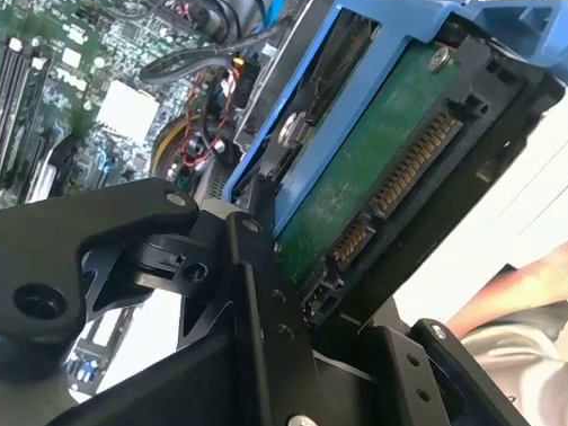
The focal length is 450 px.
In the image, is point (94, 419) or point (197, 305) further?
point (197, 305)

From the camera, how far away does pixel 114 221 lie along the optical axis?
0.299 ft

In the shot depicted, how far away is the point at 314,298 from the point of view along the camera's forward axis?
11.1cm

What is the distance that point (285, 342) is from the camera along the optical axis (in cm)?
8.1

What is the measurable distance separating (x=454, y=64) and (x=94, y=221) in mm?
80

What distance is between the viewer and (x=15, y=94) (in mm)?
389

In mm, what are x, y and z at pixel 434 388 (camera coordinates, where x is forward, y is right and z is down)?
(91, 31, 36)

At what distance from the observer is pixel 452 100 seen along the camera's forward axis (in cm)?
9.1

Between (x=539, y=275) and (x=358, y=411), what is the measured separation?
636 mm

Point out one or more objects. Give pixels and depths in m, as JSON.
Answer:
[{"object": "disk", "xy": [369, 174], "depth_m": 0.106}]

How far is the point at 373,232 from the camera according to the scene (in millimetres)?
103

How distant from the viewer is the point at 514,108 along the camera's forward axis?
8.6 centimetres

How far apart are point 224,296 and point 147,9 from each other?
348 mm

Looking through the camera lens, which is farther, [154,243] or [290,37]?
[290,37]

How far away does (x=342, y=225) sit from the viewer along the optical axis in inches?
4.27

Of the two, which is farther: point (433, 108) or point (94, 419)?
point (433, 108)

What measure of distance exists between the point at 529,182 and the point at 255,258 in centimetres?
45.3

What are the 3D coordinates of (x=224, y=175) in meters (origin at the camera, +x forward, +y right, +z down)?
(0.383, -0.051, -0.032)
